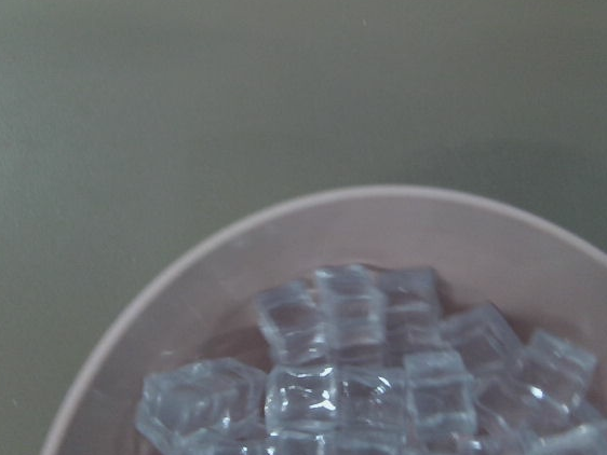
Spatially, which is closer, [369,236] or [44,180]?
[369,236]

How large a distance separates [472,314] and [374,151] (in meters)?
0.109

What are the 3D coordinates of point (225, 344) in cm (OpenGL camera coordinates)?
(-3.4, -5.1, -21.8)

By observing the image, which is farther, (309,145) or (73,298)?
(309,145)

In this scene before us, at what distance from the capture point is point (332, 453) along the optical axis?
6.77 inches

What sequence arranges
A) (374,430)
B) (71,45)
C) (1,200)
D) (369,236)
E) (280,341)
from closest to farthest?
(374,430), (280,341), (369,236), (1,200), (71,45)

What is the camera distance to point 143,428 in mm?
189

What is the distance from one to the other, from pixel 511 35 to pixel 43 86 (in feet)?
0.907

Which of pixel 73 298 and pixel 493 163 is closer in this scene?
pixel 73 298

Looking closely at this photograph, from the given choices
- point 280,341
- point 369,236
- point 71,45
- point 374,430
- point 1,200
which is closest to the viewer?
point 374,430

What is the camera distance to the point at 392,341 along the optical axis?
0.653 feet

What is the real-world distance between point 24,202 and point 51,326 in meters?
0.069

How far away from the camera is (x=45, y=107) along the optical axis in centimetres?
28.0

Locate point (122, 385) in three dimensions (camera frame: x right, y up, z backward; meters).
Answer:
(-0.075, -0.066, -0.207)

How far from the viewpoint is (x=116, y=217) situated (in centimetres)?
25.5

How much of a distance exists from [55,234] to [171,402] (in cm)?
11.5

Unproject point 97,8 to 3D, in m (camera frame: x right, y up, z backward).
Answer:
(-0.126, 0.134, -0.308)

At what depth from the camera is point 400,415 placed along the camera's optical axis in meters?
0.180

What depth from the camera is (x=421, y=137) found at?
0.278 metres

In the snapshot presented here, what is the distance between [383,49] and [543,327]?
18.4 centimetres

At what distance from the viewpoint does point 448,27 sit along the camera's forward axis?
1.010ft

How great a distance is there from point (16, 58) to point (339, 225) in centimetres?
21.7

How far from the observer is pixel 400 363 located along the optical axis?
193 millimetres
